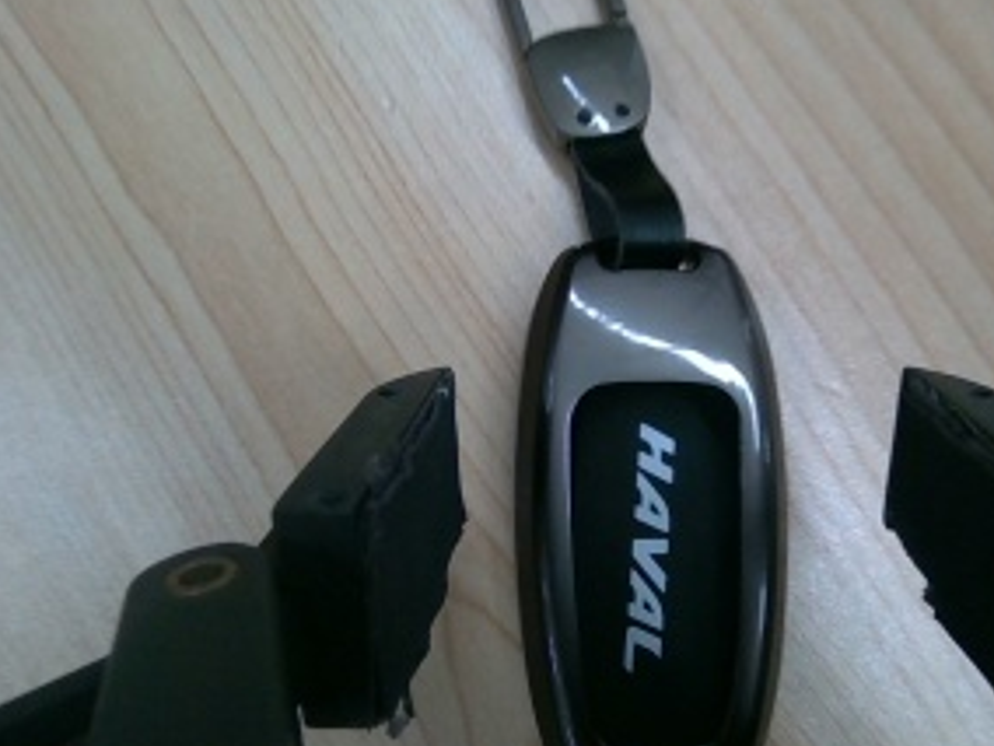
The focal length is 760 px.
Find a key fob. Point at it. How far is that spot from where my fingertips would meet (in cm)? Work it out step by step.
Where the fingertips would meet: pixel (671, 422), depth ≈ 11.2 cm
Key fob: pixel (652, 446), depth ≈ 11.4 cm
Ahead = object depth - fingertip depth = 11.4 - 11.2 = 0.2 cm
Right of the fingertips ≈ -0.3 cm
Down from the fingertips ≈ 0.4 cm
Total distance = sqrt(ahead^2 + right^2 + down^2) = sqrt(0.2^2 + (-0.3)^2 + 0.4^2) = 0.5 cm
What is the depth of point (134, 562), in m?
0.12
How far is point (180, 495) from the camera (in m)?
0.12
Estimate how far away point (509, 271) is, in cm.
13.3
